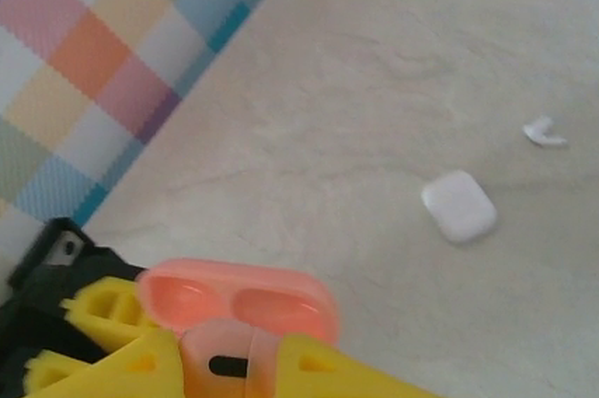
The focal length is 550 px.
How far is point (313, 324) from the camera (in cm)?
14.0
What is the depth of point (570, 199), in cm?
41.6
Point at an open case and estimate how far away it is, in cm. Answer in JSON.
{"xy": [240, 307], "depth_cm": 14.8}
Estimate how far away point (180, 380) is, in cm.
7.5
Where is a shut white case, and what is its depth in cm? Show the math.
Pixel: (460, 205)
Endpoints: (441, 176), (477, 236)
Size in the image = √((477 − 441)² + (236 − 176)²) = 70 px
True size ≈ 5.8 cm
Depth = focal length × true size / size in the image = 550 × 5.8 / 70 = 45.6 cm
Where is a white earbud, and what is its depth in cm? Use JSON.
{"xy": [544, 132], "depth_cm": 45.0}
